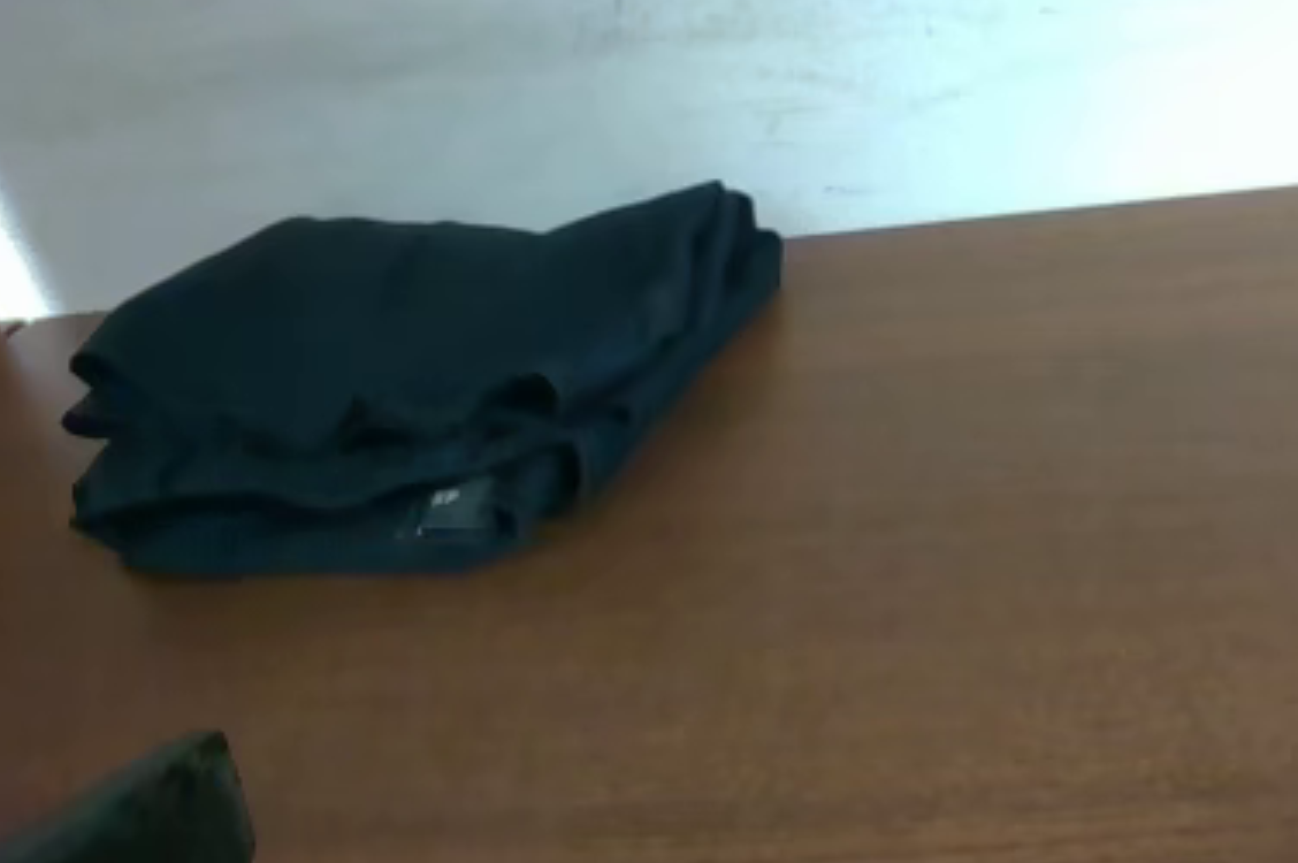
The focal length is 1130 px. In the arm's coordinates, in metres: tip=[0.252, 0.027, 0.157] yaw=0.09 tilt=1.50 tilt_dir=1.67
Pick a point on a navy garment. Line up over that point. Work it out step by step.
Navy garment: pixel (384, 384)
Where the gripper would land: below the image
Error right in the image ≈ -0.196 m
Error up in the image ≈ 0.346 m
Image right, in the arm's axes = (cos(yaw), sin(yaw)) = (cos(0.09), sin(0.09)) = (0.996, 0.090)
Image up, in the arm's axes = (-sin(yaw), cos(yaw)) = (-0.090, 0.996)
Move = error right * image right + error up * image up = -0.196 * (0.996, 0.090) + 0.346 * (-0.090, 0.996) = (-0.226, 0.327) m
Target = tip + move = (0.252, 0.027) + (-0.226, 0.327) = (0.026, 0.354) m
Distance to move = sqrt((-0.226)^2 + 0.327^2) = 0.397 m
Lined up to begin with (within 0.02 m)? 0.397 >= 0.02, so no
